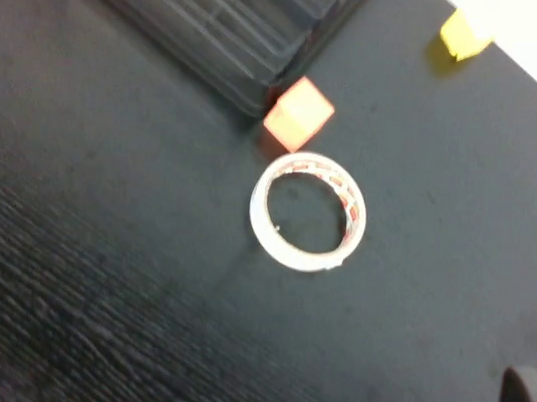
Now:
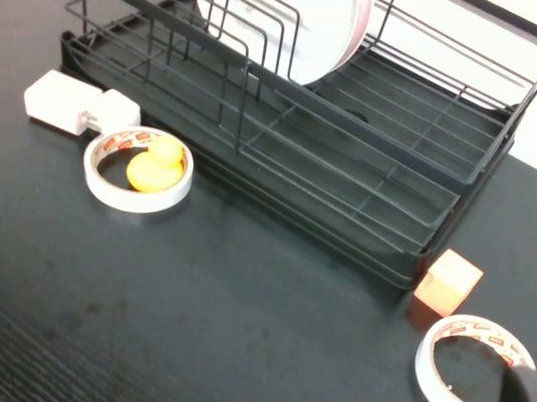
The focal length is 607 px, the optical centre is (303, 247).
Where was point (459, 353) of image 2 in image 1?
[297, 190]
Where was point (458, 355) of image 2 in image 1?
[296, 192]
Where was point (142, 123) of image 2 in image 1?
out of view
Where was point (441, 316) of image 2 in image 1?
[287, 150]
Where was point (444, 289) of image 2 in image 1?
[291, 124]
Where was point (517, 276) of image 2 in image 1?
[376, 110]
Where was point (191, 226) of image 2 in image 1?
[6, 14]
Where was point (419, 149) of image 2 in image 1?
out of view
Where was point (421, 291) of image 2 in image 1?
[270, 122]
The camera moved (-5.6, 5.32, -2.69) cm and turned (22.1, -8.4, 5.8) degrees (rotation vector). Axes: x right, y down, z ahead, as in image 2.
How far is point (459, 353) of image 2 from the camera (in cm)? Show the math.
Same point in image 1: (297, 190)
Lens distortion: small
Without the rotation = (297, 190) rotated by (-22.1, 8.4, -5.8) degrees = (395, 426)
Shift in y = 426 − 353 = 73 px
Pixels from centre = 426 − 247 = 179 px
Depth = (focal length × move down − pixels from centre × move ahead) ÷ shift = (607 × 5.32 − 179 × (-2.69)) ÷ 73 = (3229.24 − (-481.51)) ÷ 73 = 3710.75 ÷ 73 = 50.8 cm
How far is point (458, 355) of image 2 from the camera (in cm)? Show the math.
Same point in image 1: (296, 192)
Lens distortion: small
Without the rotation = (296, 192) rotated by (-22.1, 8.4, -5.8) degrees = (395, 429)
Shift in y = 429 − 355 = 74 px
Pixels from centre = 429 − 247 = 182 px
Depth = (focal length × move down − pixels from centre × move ahead) ÷ shift = (607 × 5.32 − 182 × (-2.69)) ÷ 74 = (3229.24 − (-489.58)) ÷ 74 = 3718.82 ÷ 74 = 50.3 cm
